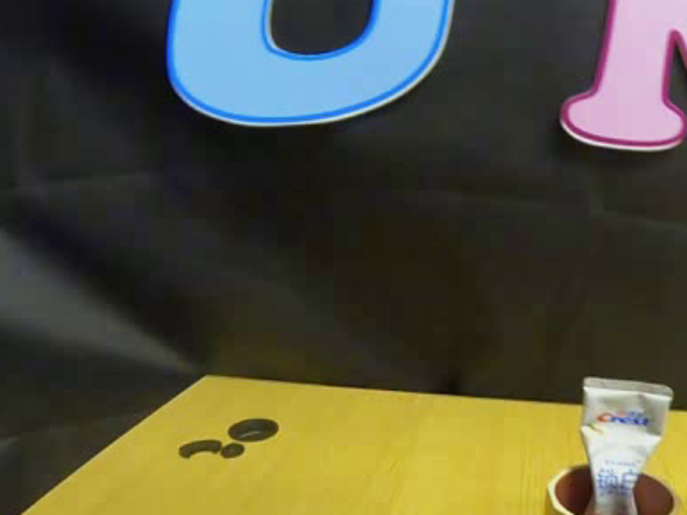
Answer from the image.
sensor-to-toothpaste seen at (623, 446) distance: 23.8 cm
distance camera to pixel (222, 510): 39.6 cm
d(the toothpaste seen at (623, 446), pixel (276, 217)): 41.7 cm
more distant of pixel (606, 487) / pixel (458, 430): pixel (458, 430)
